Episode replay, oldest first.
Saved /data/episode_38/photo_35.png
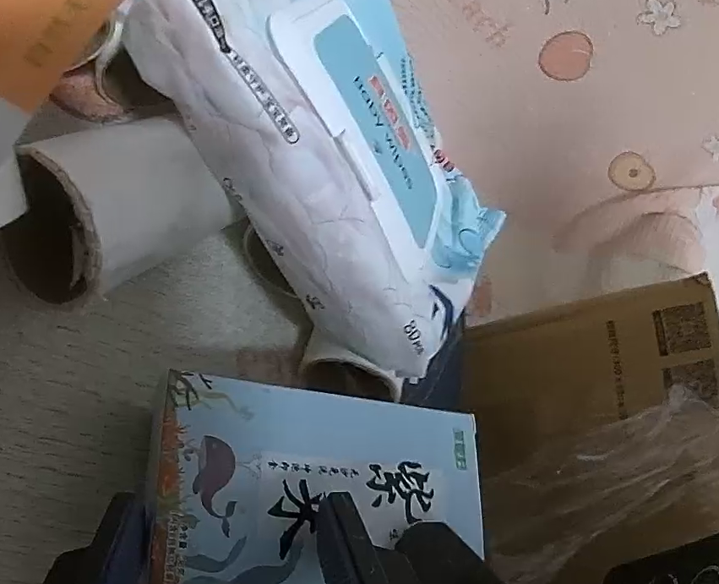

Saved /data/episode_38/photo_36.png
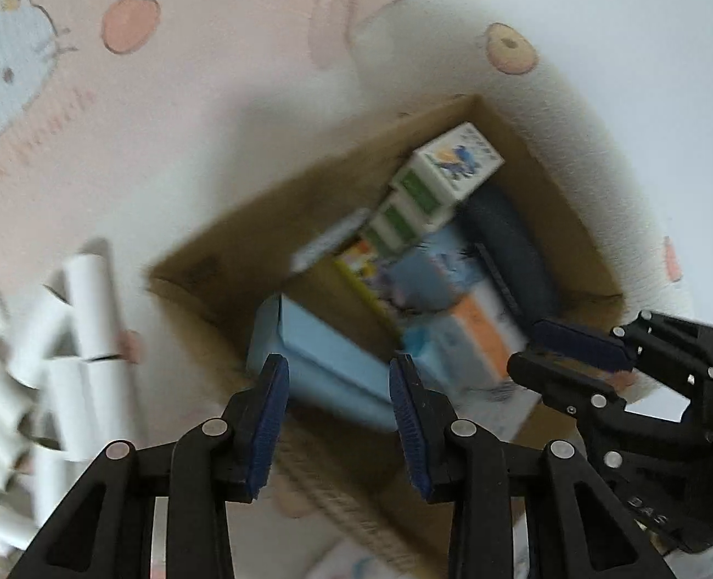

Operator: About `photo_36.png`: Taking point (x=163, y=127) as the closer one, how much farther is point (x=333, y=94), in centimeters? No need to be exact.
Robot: Around 9 cm
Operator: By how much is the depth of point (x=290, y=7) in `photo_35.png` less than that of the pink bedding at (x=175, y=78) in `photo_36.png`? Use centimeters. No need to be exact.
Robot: 17 cm
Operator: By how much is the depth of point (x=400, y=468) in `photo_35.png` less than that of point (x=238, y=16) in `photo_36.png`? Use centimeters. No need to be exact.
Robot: 15 cm
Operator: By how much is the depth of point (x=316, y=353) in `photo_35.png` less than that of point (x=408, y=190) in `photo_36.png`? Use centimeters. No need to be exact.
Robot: 7 cm
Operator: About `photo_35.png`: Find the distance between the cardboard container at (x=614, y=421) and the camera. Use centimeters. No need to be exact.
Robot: Around 29 cm
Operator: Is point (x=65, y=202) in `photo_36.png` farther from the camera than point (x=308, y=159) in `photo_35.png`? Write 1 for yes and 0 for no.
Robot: 1
